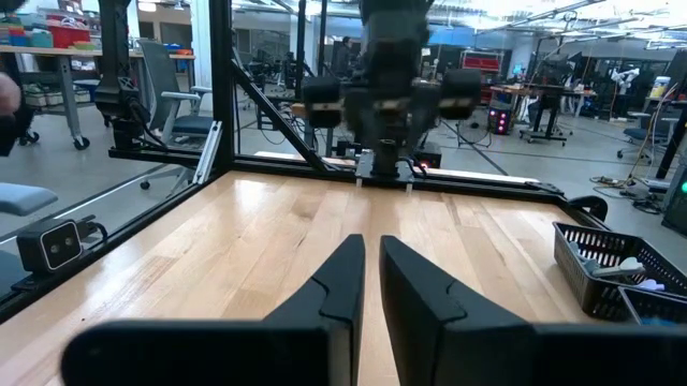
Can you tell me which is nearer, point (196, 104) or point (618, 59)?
point (196, 104)

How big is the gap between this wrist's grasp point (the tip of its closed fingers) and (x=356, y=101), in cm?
29.3

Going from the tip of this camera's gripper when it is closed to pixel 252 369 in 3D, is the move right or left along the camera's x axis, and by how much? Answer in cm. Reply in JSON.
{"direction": "left", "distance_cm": 1.9}

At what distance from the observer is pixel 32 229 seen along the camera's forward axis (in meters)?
0.360

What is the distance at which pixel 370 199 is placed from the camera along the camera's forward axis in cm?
68.0

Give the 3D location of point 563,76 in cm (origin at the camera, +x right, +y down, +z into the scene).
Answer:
(287.4, -151.6, 447.8)

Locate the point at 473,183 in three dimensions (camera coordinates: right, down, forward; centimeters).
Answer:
(29.5, -2.1, 77.7)

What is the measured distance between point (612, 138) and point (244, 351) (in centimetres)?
626.7

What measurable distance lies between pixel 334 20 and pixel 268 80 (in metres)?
1.449

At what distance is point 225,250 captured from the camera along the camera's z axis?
0.462 m

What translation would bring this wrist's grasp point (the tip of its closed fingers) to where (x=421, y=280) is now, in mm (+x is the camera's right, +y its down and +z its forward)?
(7, 0, -34)

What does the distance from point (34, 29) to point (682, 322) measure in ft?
13.285

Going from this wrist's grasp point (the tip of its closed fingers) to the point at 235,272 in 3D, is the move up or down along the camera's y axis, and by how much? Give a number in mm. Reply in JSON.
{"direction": "down", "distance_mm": 77}

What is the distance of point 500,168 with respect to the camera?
12.141ft

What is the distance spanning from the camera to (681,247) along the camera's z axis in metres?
2.614

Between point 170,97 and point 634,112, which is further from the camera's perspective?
point 634,112

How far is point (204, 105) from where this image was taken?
270.2cm

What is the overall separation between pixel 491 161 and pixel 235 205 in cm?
376.2

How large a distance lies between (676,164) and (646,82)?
4.931ft

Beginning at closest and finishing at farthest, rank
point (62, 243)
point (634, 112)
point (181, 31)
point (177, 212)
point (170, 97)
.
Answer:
point (62, 243) < point (177, 212) < point (170, 97) < point (181, 31) < point (634, 112)

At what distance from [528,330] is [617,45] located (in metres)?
5.959

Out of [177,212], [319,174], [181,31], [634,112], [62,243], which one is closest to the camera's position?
[62,243]

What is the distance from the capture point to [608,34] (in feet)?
14.282

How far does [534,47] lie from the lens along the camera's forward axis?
4449 millimetres

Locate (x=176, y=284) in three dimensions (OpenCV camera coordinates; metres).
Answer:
(-0.184, 0.102, 0.385)

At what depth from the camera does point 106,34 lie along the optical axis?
715 millimetres
